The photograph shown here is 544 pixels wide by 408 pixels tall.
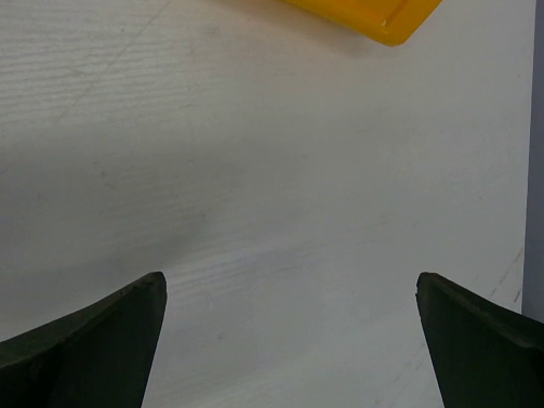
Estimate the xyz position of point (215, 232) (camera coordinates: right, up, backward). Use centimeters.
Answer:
(-2.7, -1.4, -20.6)

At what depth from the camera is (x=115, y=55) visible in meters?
0.17

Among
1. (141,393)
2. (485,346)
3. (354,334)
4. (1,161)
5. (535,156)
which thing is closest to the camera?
(485,346)

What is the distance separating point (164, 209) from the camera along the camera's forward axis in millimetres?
193

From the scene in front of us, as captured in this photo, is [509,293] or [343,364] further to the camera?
[509,293]

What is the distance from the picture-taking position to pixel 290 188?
220 mm

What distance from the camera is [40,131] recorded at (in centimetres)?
16.8

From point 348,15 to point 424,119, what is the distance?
8.7cm

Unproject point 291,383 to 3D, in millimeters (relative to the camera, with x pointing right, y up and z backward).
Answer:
(11, -104, -242)

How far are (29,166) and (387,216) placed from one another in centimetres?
18.6

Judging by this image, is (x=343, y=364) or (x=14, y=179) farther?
(x=343, y=364)

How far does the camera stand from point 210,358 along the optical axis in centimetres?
21.5

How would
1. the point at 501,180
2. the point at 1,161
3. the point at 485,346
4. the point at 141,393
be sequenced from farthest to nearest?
the point at 501,180, the point at 1,161, the point at 141,393, the point at 485,346

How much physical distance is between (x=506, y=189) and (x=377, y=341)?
152mm

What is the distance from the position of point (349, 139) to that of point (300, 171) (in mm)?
35

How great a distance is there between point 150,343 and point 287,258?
10.4 centimetres

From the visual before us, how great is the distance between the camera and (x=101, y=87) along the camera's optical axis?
0.573ft

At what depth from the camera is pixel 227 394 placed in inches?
8.78

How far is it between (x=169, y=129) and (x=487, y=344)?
149 mm

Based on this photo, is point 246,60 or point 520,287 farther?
point 520,287

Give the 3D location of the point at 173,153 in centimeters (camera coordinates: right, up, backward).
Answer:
(-4.3, 2.2, -19.1)

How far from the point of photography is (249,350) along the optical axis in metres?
0.22

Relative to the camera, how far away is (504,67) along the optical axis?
0.926ft
